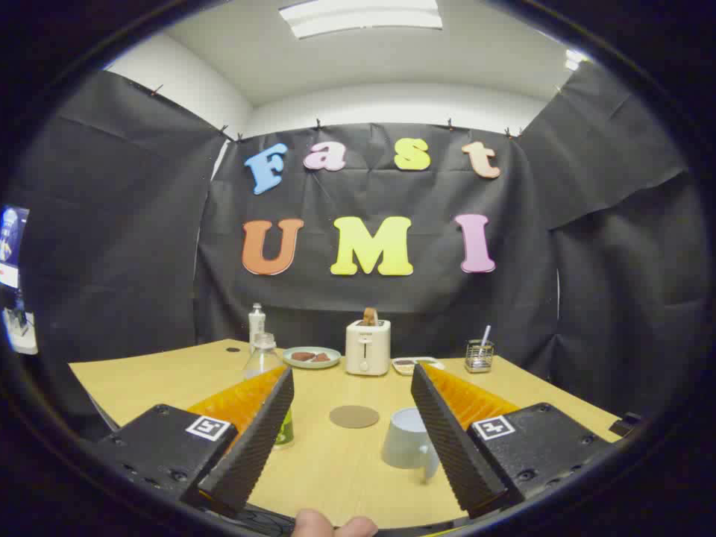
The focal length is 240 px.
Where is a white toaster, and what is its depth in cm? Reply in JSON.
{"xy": [367, 347], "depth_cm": 65.8}
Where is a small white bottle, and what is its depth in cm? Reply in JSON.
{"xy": [256, 325], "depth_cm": 78.3}
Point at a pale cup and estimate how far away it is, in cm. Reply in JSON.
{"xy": [407, 441], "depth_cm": 20.7}
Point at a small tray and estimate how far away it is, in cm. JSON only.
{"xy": [404, 366], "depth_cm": 68.8}
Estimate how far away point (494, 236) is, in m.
0.923
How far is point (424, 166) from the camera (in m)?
1.046
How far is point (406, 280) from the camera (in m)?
0.963
